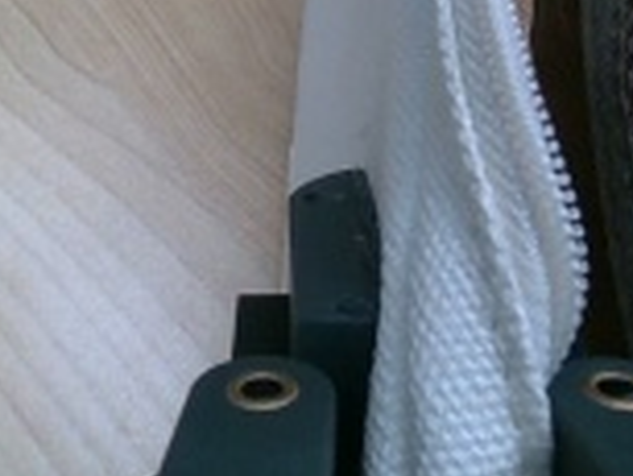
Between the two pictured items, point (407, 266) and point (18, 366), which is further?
point (18, 366)

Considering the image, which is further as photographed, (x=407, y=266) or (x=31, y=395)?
(x=31, y=395)

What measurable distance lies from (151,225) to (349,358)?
11.4 centimetres

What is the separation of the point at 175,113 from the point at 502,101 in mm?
136

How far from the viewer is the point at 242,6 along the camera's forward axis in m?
0.225

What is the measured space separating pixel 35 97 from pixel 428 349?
0.484 ft

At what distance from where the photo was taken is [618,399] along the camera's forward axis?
7.4 cm

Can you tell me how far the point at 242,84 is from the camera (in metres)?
0.211

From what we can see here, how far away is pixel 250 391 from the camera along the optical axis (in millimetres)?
73

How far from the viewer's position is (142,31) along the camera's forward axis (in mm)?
214

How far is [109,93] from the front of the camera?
0.201 m

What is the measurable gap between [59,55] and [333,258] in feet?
0.462

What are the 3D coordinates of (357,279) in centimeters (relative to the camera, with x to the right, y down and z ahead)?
(0.4, 0.4, 8.2)

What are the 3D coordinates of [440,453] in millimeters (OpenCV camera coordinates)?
(10, 17, 71)

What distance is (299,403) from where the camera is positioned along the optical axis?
0.070 metres

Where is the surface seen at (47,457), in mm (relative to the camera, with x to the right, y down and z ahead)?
(-46, 38, 157)

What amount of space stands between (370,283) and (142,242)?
10.9cm

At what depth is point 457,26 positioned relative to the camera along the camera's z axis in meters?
0.078

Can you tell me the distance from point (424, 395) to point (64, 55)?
157 mm

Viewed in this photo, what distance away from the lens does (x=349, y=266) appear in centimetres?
8.4

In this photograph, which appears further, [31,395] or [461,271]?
[31,395]
